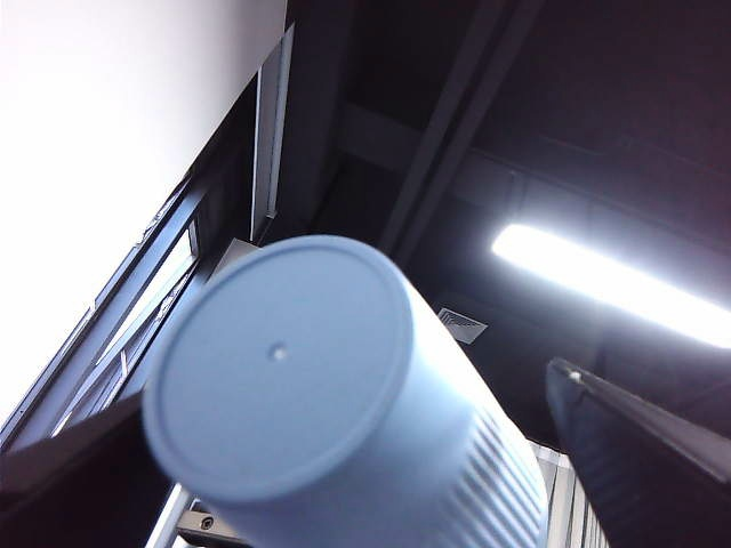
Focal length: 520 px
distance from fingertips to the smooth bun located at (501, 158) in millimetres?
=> Not in view
The pale blue cup located at (308, 388) sits on which side of the fingers, left or right?
=> left
